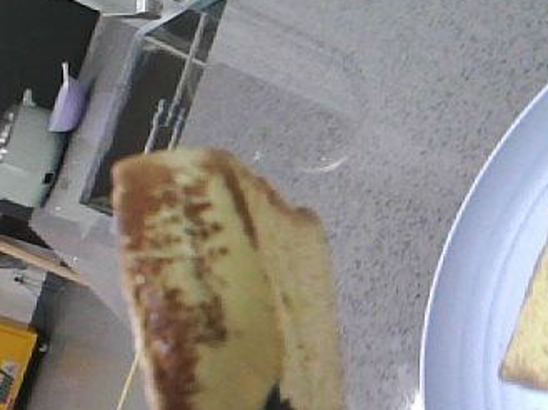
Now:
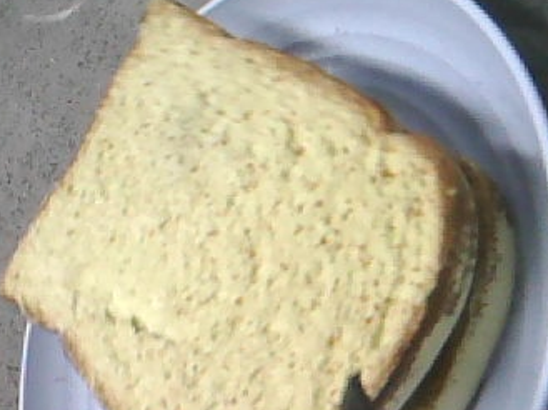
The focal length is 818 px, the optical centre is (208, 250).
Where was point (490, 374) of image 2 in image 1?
out of view
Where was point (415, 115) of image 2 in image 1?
out of view
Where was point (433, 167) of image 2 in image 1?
out of view
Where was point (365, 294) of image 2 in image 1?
out of view
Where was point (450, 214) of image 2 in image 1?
out of view
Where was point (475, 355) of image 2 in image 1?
out of view
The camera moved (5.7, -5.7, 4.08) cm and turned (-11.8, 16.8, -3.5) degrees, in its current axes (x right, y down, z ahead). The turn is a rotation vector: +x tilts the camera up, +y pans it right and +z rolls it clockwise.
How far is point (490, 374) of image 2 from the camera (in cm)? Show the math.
Match in image 1: out of view, so can't triangulate
Depth by eye ~ 20.3 cm
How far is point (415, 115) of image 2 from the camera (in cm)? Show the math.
Match in image 1: out of view, so can't triangulate
Depth by eye ~ 24.4 cm
